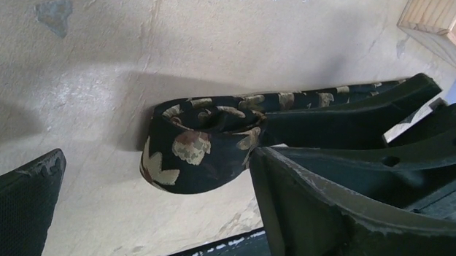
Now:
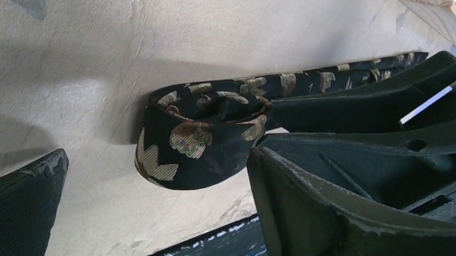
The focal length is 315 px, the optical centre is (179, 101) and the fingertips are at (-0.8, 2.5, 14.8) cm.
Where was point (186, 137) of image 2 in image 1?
[187, 145]
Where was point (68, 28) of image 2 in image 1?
[85, 45]
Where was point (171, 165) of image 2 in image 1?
[173, 171]
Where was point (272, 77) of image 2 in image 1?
[270, 95]
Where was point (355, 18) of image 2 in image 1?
[354, 43]
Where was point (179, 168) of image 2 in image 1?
[180, 174]
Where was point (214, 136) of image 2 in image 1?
[213, 144]
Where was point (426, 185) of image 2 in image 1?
[400, 199]
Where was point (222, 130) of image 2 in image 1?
[220, 139]
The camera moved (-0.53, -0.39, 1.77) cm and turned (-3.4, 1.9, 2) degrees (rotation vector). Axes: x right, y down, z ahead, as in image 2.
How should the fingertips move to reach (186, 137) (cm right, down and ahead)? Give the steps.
In image 1: (187, 145)
Lens distortion: small
Corrected for the turn = (187, 145) rotated by (3.4, -1.9, -2) degrees = (178, 126)
Disparity in y = 126 - 137 = -11 px
Pixels from centre = 126 - 101 = 25 px
Depth = (focal length * move down - pixels from centre * move ahead) / disparity = (315 * (-0.39) - 25 * 1.77) / (-11) = (-122.85 - 44.25) / (-11) = -167.1 / (-11) = 15.2 cm
Right of the camera = (x - centre x) * depth / focal length = (186 - 179) * 15.2 / 315 = 0.3 cm
Down from the camera = (y - centre y) * depth / focal length = (137 - 101) * 15.2 / 315 = 1.7 cm
Offset = (right, down, depth) - fingertips = (0.3, 1.7, 15.2) - (-0.8, 2.5, 14.8) = (1.1, -0.8, 0.4) cm
If I closed now, would that point be between the fingertips? maybe
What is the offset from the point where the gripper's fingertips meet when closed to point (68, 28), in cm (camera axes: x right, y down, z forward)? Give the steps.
In image 1: (85, 45)
Lens distortion: small
Corrected for the turn = (85, 45) rotated by (3.4, -1.9, -2) degrees = (70, 28)
Disparity in x = 70 - 68 = 2 px, too small to triangulate
Estimated depth ~ 13.4 cm
Right of the camera = (x - centre x) * depth / focal length = (68 - 179) * 13.4 / 315 = -4.7 cm
Down from the camera = (y - centre y) * depth / focal length = (28 - 101) * 13.4 / 315 = -3.1 cm
Offset = (right, down, depth) - fingertips = (-4.7, -3.1, 13.4) - (-0.8, 2.5, 14.8) = (-3.9, -5.6, -1.4) cm
If I closed now, would that point be between the fingertips? no
